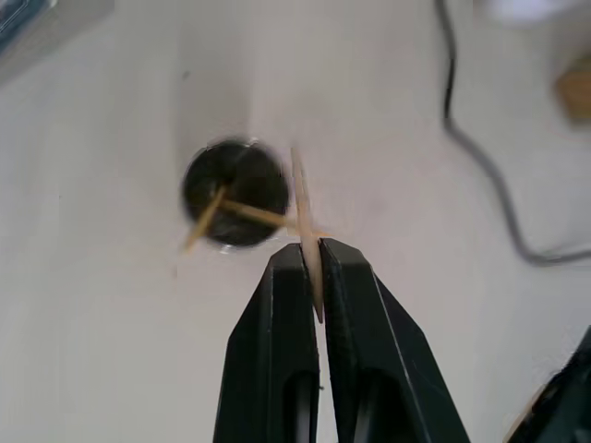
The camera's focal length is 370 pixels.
Prompt: Under 0.5 m from the camera, the surface at (x=520, y=406)?
Response: Yes.

Prompt: For my depth test, please say which of the surface at (x=180, y=65) and the surface at (x=320, y=269) is the farther object. Tell me briefly.
Response: The surface at (x=180, y=65) is more distant.

Prompt: Need depth of the surface at (x=478, y=177) from the camera. Use m. Tell me briefly.
Response: Approximately 0.353 m.

Prompt: Checking: how far is the surface at (x=193, y=93) from the surface at (x=55, y=197) (m)? Tell me briefly.
Response: Roughly 0.123 m.

Prompt: What is the distance between the camera and the surface at (x=55, y=197) (m)? Tell me briefly.
Response: Close to 0.246 m.

Prompt: The surface at (x=536, y=379) vs the surface at (x=193, y=93): is the first one farther from the camera?
Response: Yes.

Prompt: Measure the straight-line distance from the surface at (x=520, y=406) to the surface at (x=478, y=177). Use m. Tell me briefly.
Response: My estimate is 0.237 m.

